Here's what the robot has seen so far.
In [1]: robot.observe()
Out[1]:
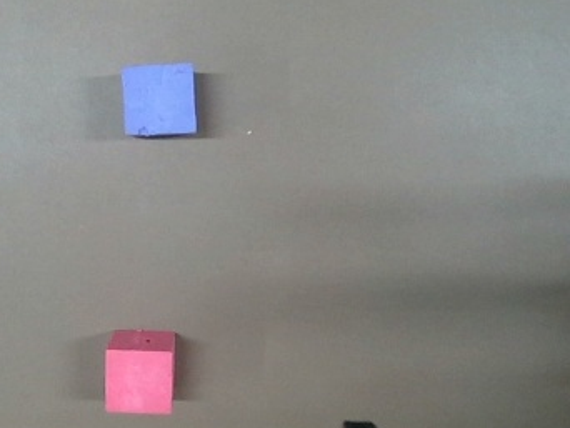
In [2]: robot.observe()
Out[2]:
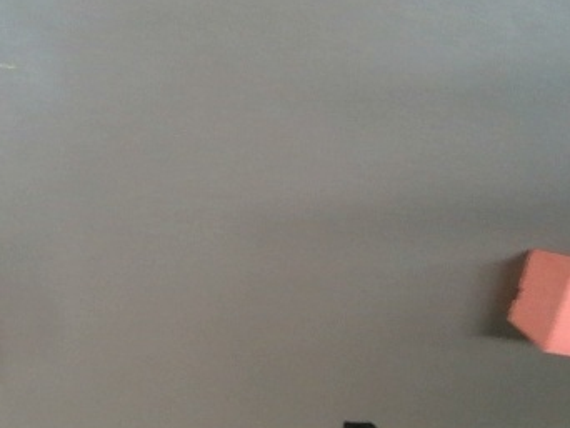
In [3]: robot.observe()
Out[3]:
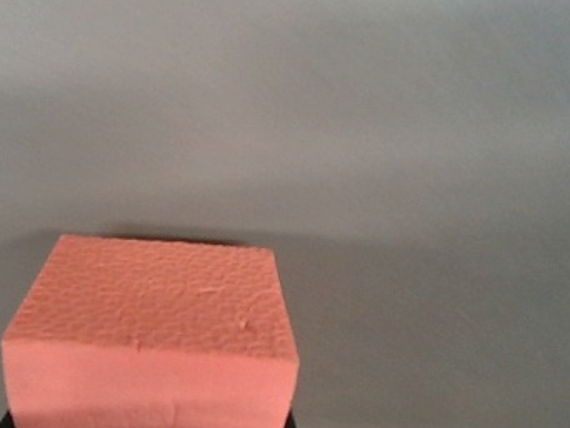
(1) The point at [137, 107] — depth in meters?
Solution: About 0.183 meters
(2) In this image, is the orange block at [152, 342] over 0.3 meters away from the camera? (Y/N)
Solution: N
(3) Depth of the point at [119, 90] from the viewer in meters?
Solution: About 0.181 meters
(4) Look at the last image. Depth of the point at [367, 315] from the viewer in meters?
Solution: About 0.209 meters
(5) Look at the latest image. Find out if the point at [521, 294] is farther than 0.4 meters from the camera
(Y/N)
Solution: N
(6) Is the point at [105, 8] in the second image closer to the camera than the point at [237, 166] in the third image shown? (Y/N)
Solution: N
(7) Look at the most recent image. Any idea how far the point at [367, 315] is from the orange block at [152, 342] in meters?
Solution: About 0.096 meters
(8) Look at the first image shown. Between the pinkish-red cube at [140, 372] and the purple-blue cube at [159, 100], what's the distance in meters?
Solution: About 0.242 meters
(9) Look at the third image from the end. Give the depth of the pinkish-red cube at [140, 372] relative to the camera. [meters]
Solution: About 0.568 meters
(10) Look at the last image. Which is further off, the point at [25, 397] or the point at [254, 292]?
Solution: The point at [254, 292]
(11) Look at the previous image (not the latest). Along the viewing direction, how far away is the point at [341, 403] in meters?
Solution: About 0.565 meters
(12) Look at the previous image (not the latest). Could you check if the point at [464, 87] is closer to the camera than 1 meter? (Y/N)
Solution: Y
